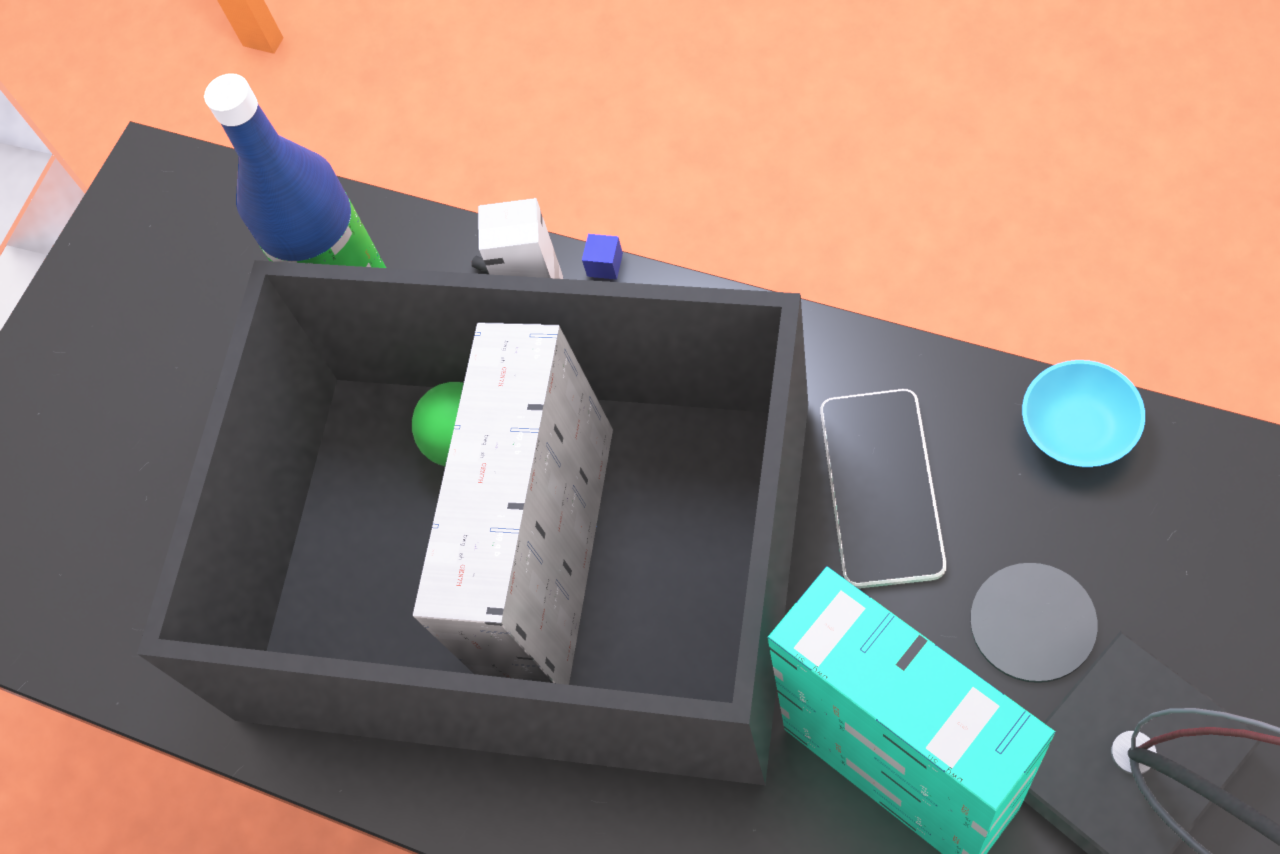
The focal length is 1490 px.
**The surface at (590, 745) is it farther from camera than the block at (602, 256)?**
no

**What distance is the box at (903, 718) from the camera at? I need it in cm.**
83.8 centimetres

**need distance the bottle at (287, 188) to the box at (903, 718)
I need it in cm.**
56.4 centimetres

